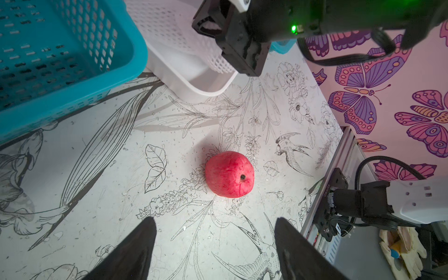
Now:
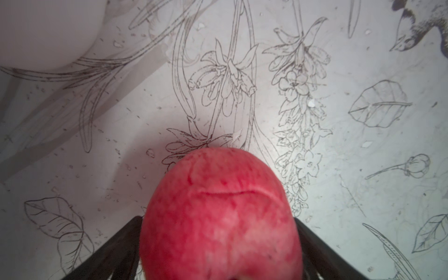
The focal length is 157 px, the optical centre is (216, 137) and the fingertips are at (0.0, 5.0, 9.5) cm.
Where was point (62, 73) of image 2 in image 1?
[187, 109]
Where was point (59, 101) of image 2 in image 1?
[182, 116]
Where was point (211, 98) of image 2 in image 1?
[227, 141]
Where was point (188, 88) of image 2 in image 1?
[222, 134]
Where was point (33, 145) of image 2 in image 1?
[165, 125]
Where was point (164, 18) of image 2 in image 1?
[222, 112]
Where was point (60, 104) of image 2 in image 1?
[181, 117]
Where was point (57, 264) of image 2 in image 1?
[144, 180]
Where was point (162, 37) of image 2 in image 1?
[219, 116]
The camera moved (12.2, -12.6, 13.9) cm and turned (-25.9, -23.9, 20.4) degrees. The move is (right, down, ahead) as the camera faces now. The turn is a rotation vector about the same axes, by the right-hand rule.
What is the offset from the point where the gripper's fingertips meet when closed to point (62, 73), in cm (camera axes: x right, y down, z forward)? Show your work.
Match in image 1: (187, 109)
Lens distortion: small
Corrected for the turn = (187, 109) rotated by (25.9, 23.9, -20.4) degrees = (230, 27)
Parallax in x = 230 - 62 = 168 px
Pixels from centre = 230 - 216 = 14 px
Depth = (focal length · move right - pixels from centre · move ahead) / parallax = (157 · 12.2 - 14 · 13.9) / 168 = (1915.4 - 194.6) / 168 = 1720.8 / 168 = 10.2 cm
Right of the camera ≈ -10.1 cm
Down from the camera ≈ -3.9 cm
Offset = (right, down, depth) - fingertips = (-10.1, -3.9, 10.2) - (0.0, 5.0, 9.5) = (-10.1, -8.9, 0.7) cm
Is that point where the fingertips would close? no
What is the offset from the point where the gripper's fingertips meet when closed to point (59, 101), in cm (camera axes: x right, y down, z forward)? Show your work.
Match in image 1: (182, 116)
Lens distortion: small
Corrected for the turn = (182, 116) rotated by (25.9, 23.9, -20.4) degrees = (228, 38)
Parallax in x = 228 - 59 = 169 px
Pixels from centre = 228 - 216 = 12 px
Depth = (focal length · move right - pixels from centre · move ahead) / parallax = (157 · 12.2 - 12 · 13.9) / 169 = (1915.4 - 166.8) / 169 = 1748.6 / 169 = 10.3 cm
Right of the camera ≈ -10.3 cm
Down from the camera ≈ -2.2 cm
Offset = (right, down, depth) - fingertips = (-10.3, -2.2, 10.3) - (0.0, 5.0, 9.5) = (-10.3, -7.2, 0.8) cm
Is that point where the fingertips would close? no
